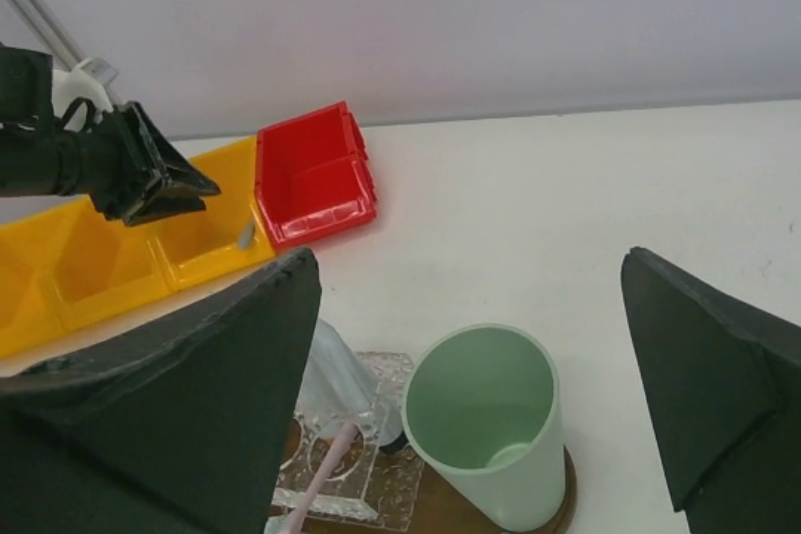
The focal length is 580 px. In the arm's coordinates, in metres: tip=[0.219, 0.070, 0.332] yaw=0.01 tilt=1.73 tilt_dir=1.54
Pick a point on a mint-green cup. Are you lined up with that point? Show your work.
Mint-green cup: at (482, 392)
Where the gripper would land if lowered vertically: below the image
Error right in the image ≈ -0.049 m
Error up in the image ≈ 0.093 m
Image right, in the arm's axes = (cos(yaw), sin(yaw)) = (cos(0.01), sin(0.01)) = (1.000, 0.010)
Image up, in the arm's axes = (-sin(yaw), cos(yaw)) = (-0.010, 1.000)
Move = error right · image right + error up · image up = -0.049 · (1.000, 0.010) + 0.093 · (-0.010, 1.000) = (-0.050, 0.093) m
Target = tip + move = (0.219, 0.070) + (-0.050, 0.093) = (0.169, 0.163) m
Length of the move = √((-0.050)² + 0.093²) = 0.106 m
Lined up (within 0.02 m)? 0.106 ≥ 0.02, so no
